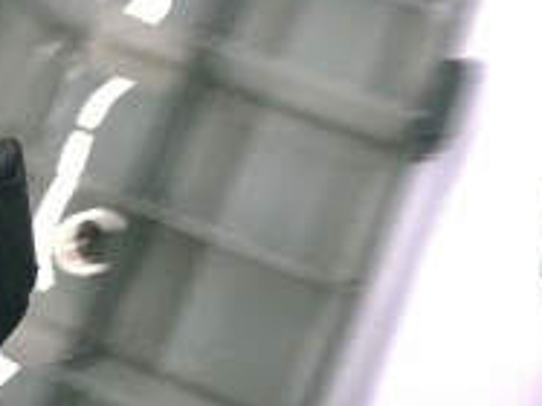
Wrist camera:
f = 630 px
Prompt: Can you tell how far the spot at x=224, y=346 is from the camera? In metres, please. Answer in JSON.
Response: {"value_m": 0.197}

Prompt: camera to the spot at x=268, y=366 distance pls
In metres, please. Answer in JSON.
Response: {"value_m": 0.196}

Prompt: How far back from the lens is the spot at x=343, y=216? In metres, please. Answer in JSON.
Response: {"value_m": 0.201}

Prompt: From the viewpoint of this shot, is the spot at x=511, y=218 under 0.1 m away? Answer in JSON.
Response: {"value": false}

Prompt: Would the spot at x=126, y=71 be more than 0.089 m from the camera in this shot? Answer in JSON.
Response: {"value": true}

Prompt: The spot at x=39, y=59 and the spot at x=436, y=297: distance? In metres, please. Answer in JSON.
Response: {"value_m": 0.152}

